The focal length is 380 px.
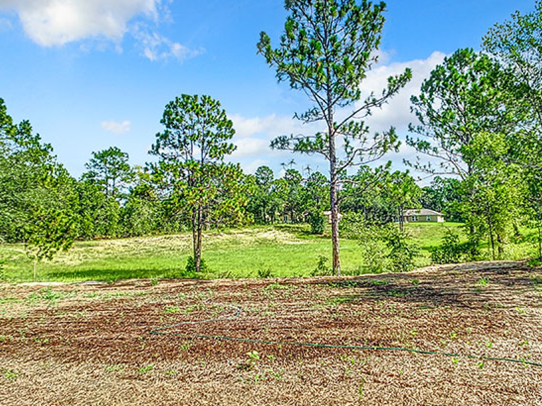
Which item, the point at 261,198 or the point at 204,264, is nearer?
the point at 204,264

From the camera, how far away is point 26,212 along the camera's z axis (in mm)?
12749

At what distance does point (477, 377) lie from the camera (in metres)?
3.47

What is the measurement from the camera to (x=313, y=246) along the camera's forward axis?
32.7 m

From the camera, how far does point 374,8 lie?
489 inches

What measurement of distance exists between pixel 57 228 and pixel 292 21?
39.6 feet

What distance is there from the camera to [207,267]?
17955mm

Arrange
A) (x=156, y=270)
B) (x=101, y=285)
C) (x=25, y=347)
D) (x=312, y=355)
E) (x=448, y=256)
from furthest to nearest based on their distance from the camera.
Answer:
(x=156, y=270) > (x=448, y=256) > (x=101, y=285) > (x=25, y=347) > (x=312, y=355)

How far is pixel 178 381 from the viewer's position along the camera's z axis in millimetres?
3868

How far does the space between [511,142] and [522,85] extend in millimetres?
1695

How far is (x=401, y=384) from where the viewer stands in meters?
3.45

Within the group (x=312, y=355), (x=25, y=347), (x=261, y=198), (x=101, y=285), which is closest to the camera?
(x=312, y=355)

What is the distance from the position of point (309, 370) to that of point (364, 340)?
3.85 ft

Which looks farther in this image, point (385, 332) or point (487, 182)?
point (487, 182)

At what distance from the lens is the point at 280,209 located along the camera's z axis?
6580 centimetres

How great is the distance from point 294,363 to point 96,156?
49753 mm

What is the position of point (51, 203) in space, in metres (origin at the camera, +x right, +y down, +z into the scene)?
(-8.03, 0.01, 14.73)

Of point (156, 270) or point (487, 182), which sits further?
point (156, 270)

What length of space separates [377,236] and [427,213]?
2703 inches

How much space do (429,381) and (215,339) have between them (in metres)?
2.85

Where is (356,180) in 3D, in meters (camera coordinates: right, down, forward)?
(3.11, -0.79, 13.57)

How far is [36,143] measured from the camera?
88.5 ft

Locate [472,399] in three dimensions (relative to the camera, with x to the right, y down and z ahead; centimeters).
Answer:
(167, 163, 305)
